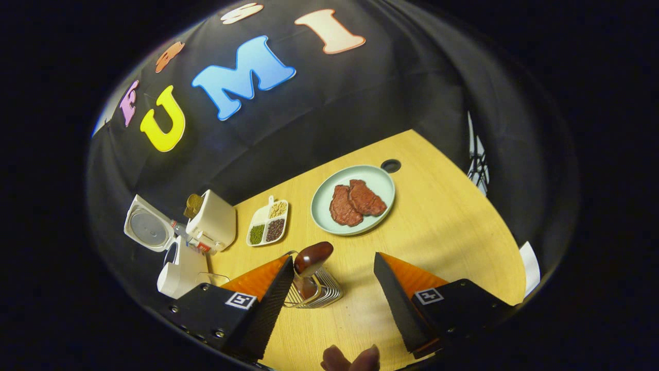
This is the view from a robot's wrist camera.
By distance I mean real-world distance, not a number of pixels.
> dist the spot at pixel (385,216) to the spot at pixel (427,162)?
They're about 18.9 centimeters apart.
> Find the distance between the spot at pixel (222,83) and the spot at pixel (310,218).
I get 63.2 centimeters.
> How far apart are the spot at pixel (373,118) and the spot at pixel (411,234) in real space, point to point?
That's roughly 47.4 centimeters.
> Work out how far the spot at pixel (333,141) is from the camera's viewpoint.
Somewhere near 60.0 centimeters.
